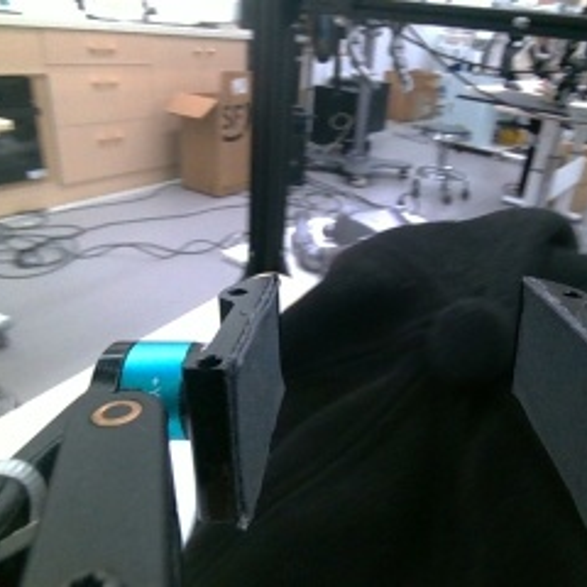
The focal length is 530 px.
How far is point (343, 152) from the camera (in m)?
3.76
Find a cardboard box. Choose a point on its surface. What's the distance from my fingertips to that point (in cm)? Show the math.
Where the fingertips would meet: at (392, 328), depth: about 11.4 cm
Cardboard box: at (216, 113), depth: about 283.4 cm
Ahead = object depth - fingertip depth = 283.4 - 11.4 = 272.0 cm
Right of the fingertips: about -71.1 cm
Down from the fingertips: about -96.9 cm
Total distance = sqrt(ahead^2 + right^2 + down^2) = sqrt(272.0^2 + (-71.1)^2 + (-96.9)^2) = 297.4 cm
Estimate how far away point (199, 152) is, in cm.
299.5
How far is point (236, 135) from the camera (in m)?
2.96
